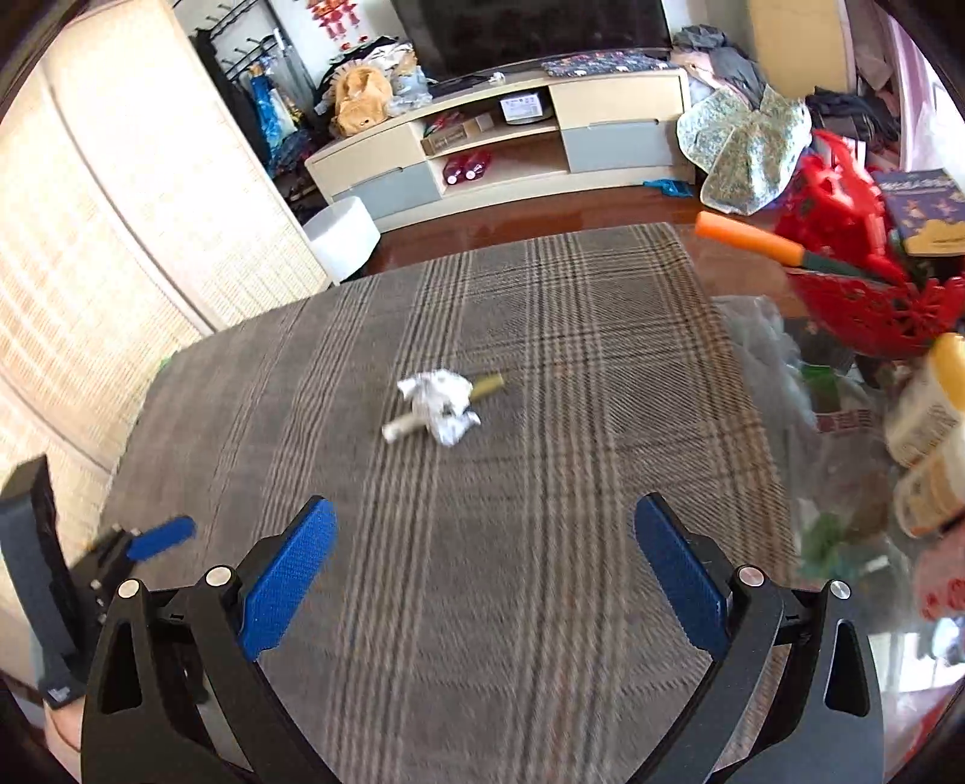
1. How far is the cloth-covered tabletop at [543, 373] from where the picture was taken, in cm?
28 centimetres
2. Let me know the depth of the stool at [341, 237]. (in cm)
115 centimetres
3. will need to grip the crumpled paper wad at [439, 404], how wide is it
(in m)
0.04 metres
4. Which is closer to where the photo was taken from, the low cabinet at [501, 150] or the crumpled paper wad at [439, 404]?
the crumpled paper wad
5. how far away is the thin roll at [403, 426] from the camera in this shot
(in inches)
11 inches
